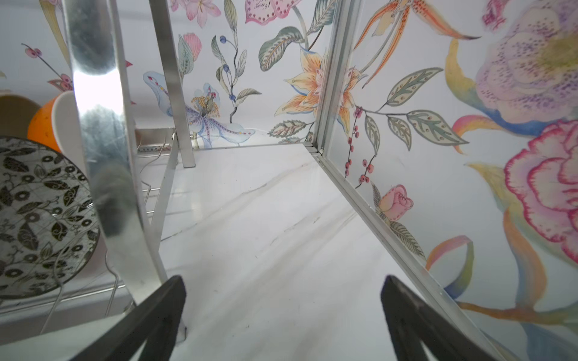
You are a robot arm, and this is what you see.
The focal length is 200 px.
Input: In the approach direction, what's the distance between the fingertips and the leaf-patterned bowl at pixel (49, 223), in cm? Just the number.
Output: 10
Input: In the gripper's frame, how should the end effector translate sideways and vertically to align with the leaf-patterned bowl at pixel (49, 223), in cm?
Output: 23 left, then 5 down
